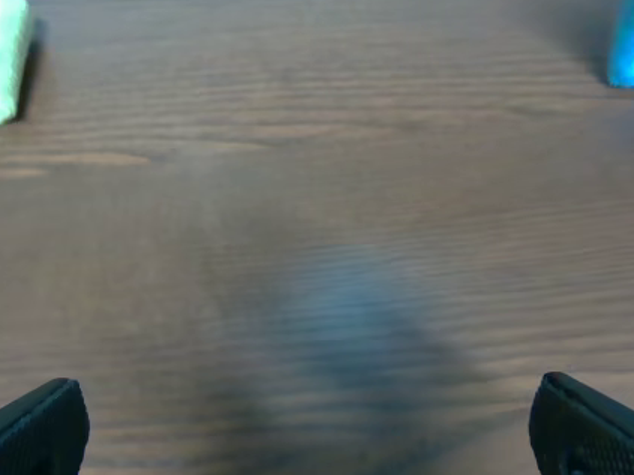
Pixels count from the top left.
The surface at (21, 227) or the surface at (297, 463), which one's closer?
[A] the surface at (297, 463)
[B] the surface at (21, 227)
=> [A]
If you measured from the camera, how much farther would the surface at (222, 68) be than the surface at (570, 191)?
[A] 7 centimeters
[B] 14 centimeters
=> [A]
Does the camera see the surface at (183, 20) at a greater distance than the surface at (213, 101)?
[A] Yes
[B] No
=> [A]
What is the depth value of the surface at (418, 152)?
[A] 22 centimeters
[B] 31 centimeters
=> [B]
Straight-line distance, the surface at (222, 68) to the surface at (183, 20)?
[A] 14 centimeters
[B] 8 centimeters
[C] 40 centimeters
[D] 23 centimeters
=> [B]
